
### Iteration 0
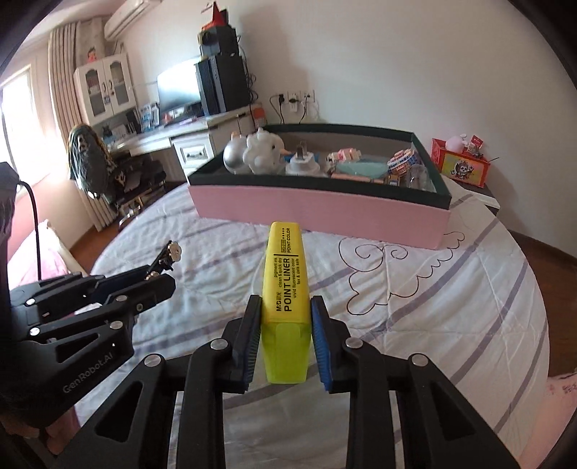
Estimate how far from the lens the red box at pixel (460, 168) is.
0.842 metres

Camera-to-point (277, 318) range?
0.095 metres

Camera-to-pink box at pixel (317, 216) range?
0.210 metres

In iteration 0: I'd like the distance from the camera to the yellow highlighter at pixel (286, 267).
0.116 metres

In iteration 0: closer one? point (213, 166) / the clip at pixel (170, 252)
the clip at pixel (170, 252)


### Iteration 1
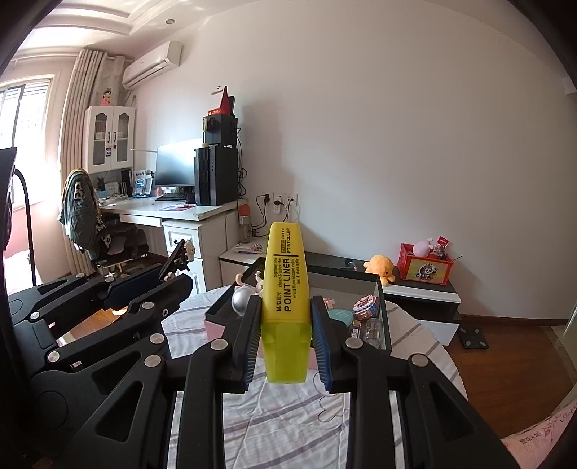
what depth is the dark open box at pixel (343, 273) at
0.478 metres

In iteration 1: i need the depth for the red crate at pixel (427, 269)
1.114 metres


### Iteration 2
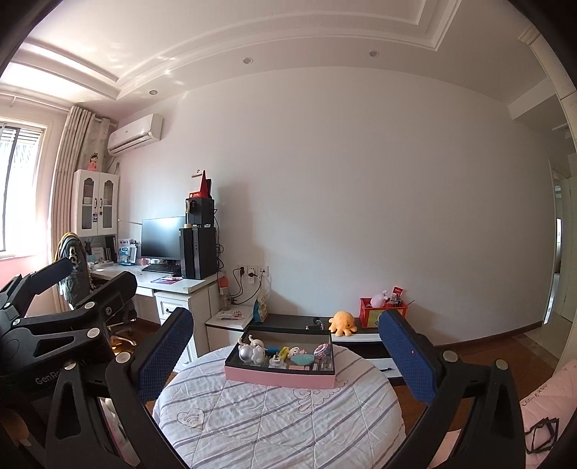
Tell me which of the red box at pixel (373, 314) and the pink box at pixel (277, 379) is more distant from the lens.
the red box

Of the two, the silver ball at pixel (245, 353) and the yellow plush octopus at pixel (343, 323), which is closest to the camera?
the silver ball

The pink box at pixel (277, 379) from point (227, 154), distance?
1.762 metres

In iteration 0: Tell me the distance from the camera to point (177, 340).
0.144 metres


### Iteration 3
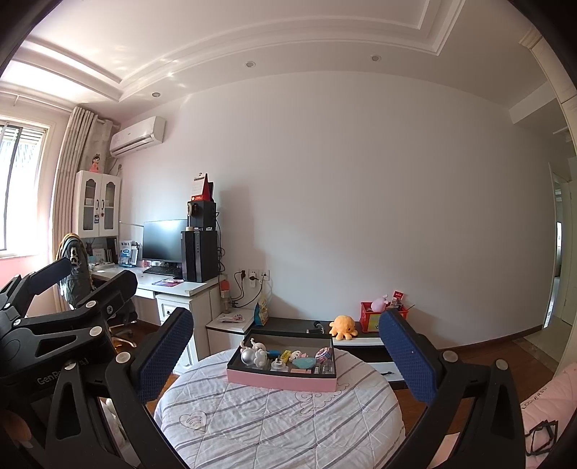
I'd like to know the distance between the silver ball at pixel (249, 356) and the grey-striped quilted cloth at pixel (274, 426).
0.215 metres

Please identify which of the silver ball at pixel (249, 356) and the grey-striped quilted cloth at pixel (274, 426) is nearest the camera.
the grey-striped quilted cloth

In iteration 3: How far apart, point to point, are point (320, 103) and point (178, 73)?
1.365 metres


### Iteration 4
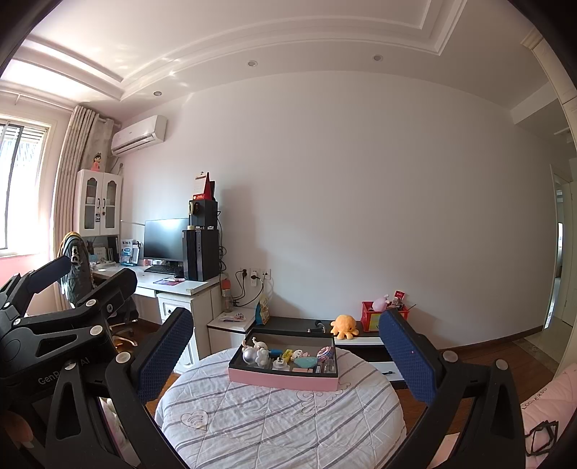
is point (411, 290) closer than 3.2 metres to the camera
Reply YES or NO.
YES

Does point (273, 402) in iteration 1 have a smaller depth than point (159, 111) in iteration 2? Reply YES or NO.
YES

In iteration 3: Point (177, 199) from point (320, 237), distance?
1.337 metres

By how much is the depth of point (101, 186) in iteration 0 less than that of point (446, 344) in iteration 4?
0.339 metres

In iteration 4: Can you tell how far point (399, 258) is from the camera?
1.560 metres

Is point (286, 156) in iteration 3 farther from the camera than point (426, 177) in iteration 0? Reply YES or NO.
YES

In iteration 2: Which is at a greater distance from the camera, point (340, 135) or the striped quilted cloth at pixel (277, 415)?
point (340, 135)

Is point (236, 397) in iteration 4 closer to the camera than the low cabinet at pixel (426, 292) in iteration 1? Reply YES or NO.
YES

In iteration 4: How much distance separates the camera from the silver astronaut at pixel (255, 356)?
0.538 metres

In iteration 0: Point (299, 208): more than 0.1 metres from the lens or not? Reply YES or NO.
YES

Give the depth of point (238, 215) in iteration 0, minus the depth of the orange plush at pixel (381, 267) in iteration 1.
-0.887 metres

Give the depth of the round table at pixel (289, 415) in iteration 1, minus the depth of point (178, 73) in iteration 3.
-1.200 metres

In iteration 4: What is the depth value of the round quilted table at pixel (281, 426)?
0.351 metres

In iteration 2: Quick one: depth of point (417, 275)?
1.537 metres

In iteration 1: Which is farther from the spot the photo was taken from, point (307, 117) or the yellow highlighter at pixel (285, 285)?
point (307, 117)

